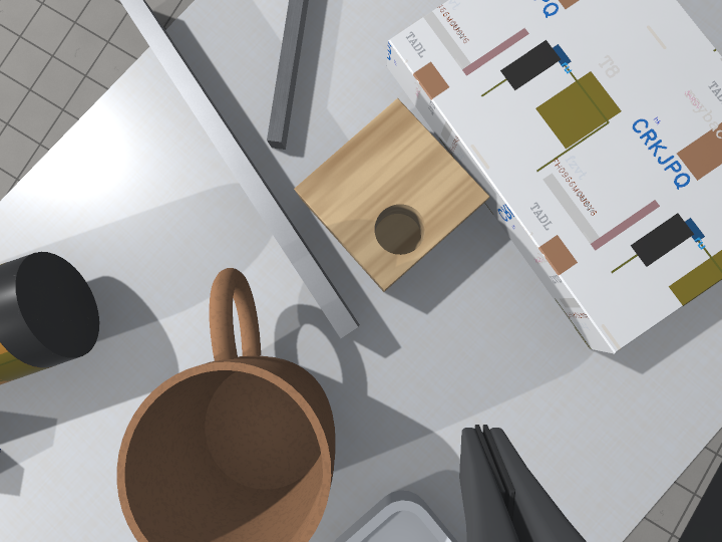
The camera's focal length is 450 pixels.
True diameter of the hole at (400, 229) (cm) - 2.6cm
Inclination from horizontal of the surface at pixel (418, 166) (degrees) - 0°
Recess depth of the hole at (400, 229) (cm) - 2.4cm
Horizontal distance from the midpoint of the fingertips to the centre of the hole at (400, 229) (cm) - 6.8cm
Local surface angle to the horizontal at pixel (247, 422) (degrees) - 0°
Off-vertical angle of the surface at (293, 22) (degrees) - 89°
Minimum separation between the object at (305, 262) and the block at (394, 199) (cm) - 1.2cm
